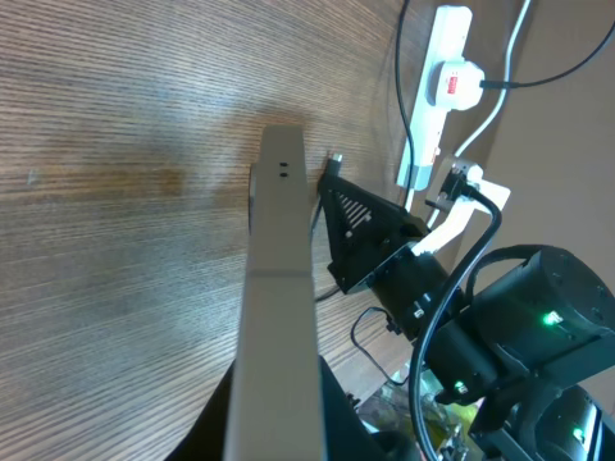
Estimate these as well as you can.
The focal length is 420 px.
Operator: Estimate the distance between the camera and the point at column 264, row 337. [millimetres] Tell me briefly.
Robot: I'd say 73mm.
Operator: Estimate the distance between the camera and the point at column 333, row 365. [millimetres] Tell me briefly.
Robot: I'd say 548mm.
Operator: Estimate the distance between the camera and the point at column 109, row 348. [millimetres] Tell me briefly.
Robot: I'd say 246mm.
